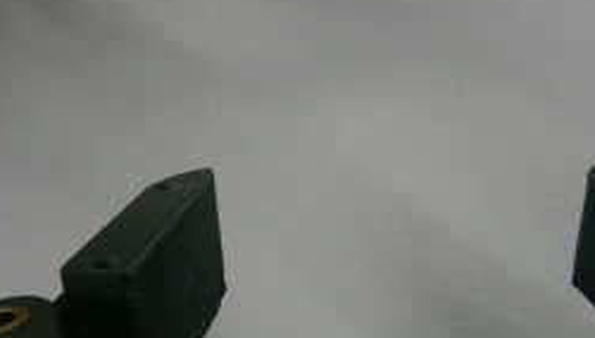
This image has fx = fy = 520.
Weighing the spot at (305, 296) against the spot at (484, 48) for camera distance, the nearer is the spot at (305, 296).
The spot at (589, 234) and the spot at (120, 286) are 8.2 centimeters apart.
The spot at (408, 15) has a depth from the camera of 20.7 centimeters.
The z-distance from the camera to the spot at (120, 286) is 6.8 centimeters.
